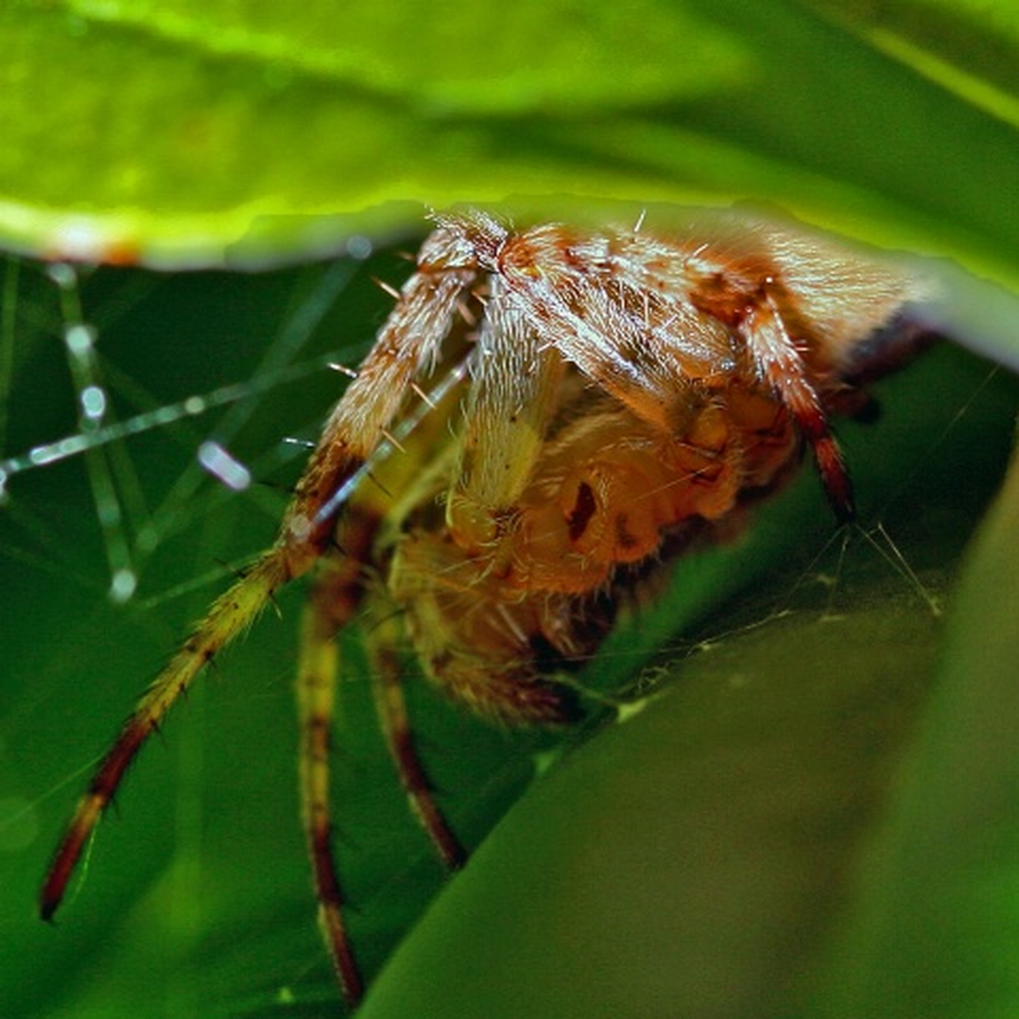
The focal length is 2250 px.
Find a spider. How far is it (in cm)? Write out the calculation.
Location: (531, 478)
Edges: (41, 905), (824, 243)
Apparent size = √((824 - 41)² + (905 - 243)²) = 1025 px
Actual size ≈ 1.7 cm
Depth = focal length × actual size / apparent size = 2250 × 1.7 / 1025 = 3.7 cm
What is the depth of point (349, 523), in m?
0.040
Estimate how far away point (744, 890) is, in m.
0.029
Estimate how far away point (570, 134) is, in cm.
2.5
